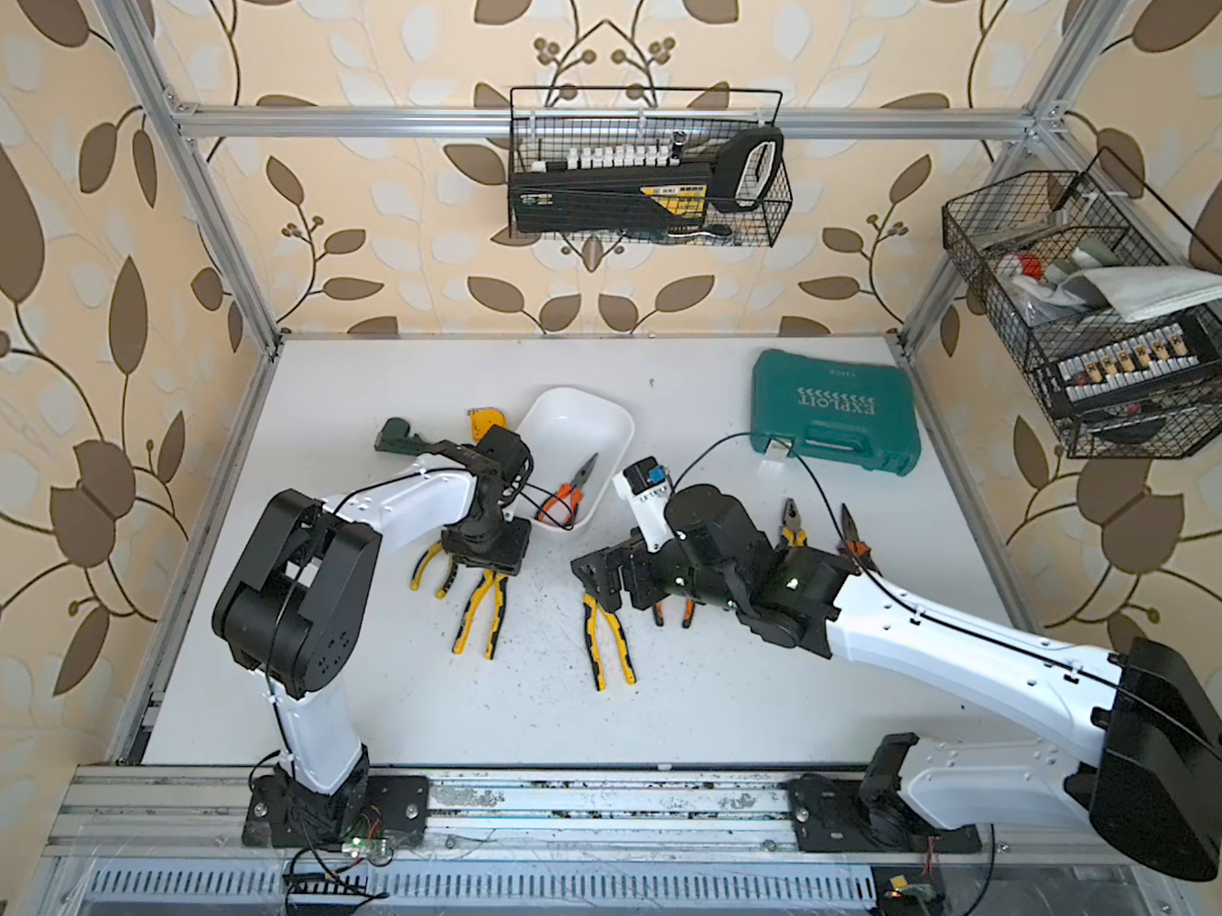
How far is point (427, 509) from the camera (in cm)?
60.3
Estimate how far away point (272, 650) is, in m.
0.469
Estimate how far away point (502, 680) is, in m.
0.855
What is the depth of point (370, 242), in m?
1.111
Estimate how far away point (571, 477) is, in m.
1.029
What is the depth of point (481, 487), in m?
0.699
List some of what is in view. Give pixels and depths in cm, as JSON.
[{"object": "black yellow tool in basket", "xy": [692, 183], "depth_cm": 82.2}, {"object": "aluminium frame post", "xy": [274, 330], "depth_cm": 125.1}]
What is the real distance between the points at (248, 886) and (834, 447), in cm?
95.6
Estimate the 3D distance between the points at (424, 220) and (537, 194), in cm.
29.5
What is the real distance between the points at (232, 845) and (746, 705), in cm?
61.1
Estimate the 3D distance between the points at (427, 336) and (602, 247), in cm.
37.1
